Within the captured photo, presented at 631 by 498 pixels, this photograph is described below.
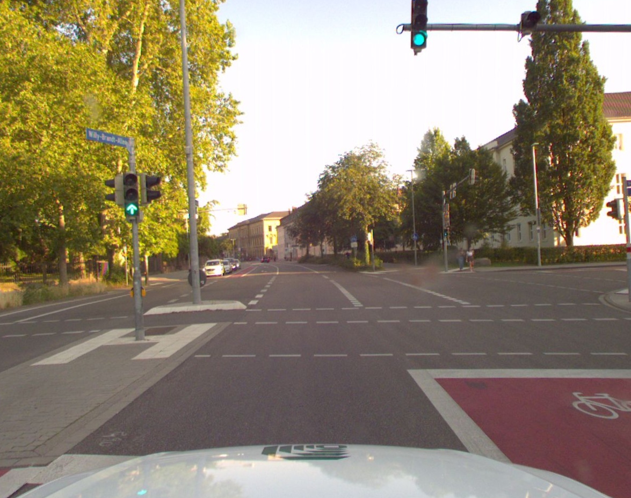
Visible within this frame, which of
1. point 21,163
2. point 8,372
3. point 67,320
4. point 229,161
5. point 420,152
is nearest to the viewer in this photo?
point 8,372

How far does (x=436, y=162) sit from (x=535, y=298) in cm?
3223

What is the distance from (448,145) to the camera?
54446mm

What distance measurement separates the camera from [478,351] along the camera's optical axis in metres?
8.18

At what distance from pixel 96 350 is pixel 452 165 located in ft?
137

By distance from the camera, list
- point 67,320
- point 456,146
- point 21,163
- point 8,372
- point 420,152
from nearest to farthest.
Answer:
point 8,372 < point 67,320 < point 21,163 < point 456,146 < point 420,152

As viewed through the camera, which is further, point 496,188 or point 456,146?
point 456,146

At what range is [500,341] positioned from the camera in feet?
29.9

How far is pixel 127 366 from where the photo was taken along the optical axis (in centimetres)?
744

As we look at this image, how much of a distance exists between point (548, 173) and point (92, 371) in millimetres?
39484

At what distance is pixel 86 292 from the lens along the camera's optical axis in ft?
89.5

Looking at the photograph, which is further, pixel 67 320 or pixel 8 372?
pixel 67 320

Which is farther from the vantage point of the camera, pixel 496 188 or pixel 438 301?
pixel 496 188

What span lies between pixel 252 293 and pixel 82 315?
7.71m

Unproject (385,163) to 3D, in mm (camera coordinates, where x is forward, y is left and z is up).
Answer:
(44534, -5884, 7213)

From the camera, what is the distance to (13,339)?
37.3 feet

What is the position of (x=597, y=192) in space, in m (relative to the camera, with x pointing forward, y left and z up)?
(42.45, -22.52, 4.44)

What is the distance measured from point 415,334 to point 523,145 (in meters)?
37.8

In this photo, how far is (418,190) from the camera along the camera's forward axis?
5459cm

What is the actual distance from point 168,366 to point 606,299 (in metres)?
14.1

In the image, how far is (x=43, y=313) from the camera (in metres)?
18.1

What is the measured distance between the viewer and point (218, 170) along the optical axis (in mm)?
41017

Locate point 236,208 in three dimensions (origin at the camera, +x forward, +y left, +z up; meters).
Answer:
(41.60, 6.43, 3.20)
